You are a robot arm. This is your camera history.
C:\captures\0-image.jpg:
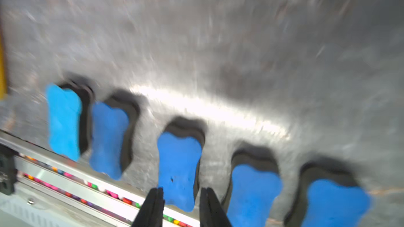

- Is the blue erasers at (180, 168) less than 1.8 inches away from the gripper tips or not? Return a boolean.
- False
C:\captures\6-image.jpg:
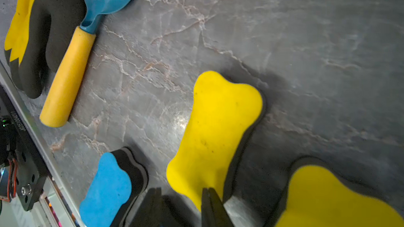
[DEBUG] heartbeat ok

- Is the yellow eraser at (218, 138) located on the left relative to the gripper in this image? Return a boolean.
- False
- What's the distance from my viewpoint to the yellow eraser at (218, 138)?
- I'd estimate 3.9 inches.
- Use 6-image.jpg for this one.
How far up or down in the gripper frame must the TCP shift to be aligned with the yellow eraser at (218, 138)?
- Shift 0.9 inches up to line up.
